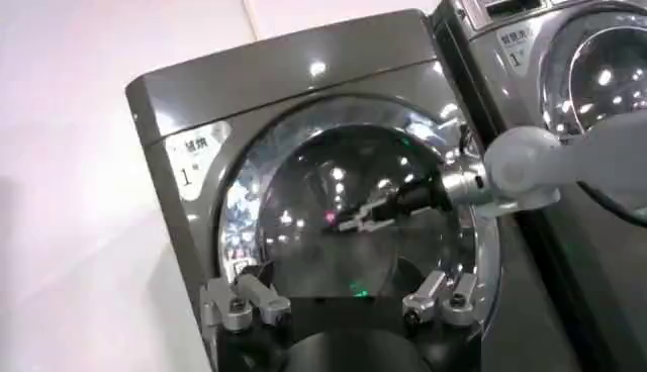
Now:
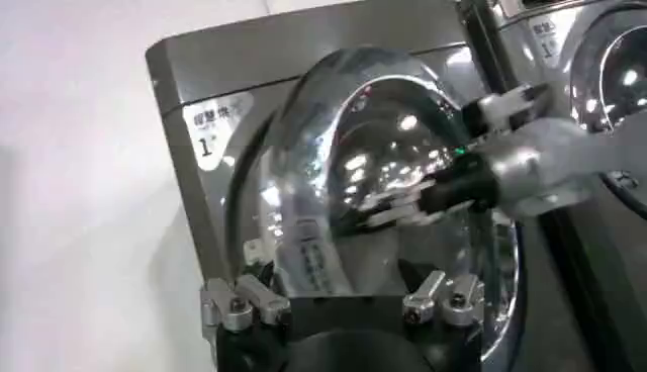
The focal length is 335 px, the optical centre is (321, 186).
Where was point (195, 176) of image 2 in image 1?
[178, 205]
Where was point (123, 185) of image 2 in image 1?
[119, 209]
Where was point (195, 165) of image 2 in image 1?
[177, 194]
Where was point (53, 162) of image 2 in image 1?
[49, 190]
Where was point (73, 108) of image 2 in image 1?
[66, 136]
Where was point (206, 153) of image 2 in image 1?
[187, 182]
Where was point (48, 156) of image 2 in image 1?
[44, 184]
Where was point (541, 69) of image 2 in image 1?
[511, 77]
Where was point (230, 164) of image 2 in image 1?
[212, 190]
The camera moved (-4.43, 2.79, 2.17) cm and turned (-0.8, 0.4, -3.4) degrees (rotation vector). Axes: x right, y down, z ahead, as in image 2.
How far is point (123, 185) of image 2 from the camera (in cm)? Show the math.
Same point in image 1: (119, 209)
Lens distortion: small
Without the rotation = (119, 209) rotated by (0.8, -0.4, 3.4) degrees = (115, 192)
Parallax in x = 115 − 123 = -8 px, too small to triangulate
Depth by eye ≈ 126.6 cm
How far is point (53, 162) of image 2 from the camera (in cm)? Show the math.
Same point in image 1: (49, 190)
Lens distortion: small
Without the rotation = (49, 190) rotated by (0.8, -0.4, 3.4) degrees = (45, 169)
Parallax in x = 45 − 53 = -8 px, too small to triangulate
Depth by eye ≈ 123.5 cm
